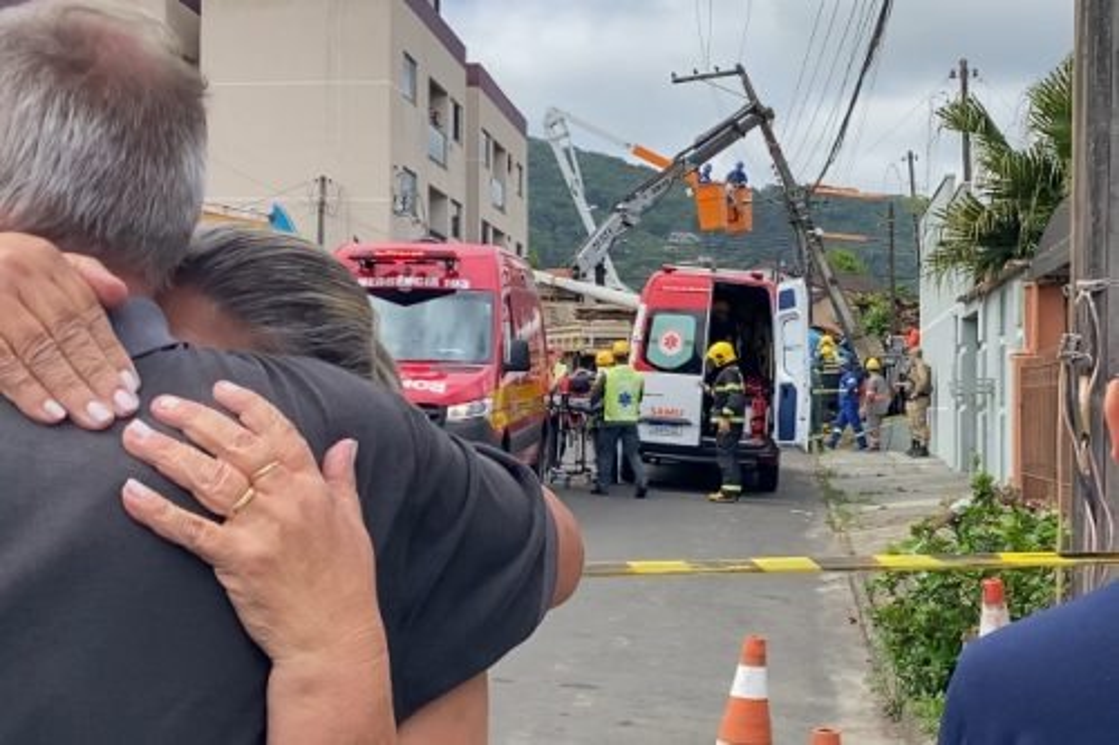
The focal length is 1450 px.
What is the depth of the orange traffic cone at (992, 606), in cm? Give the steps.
Opposite edges: (990, 577), (990, 633)
Actual size: about 22.8 cm
Apparent size = 633 - 577 = 56 px
Distance = focal length * actual size / apparent size = 1450 * 22.8 / 56 = 590.4 cm
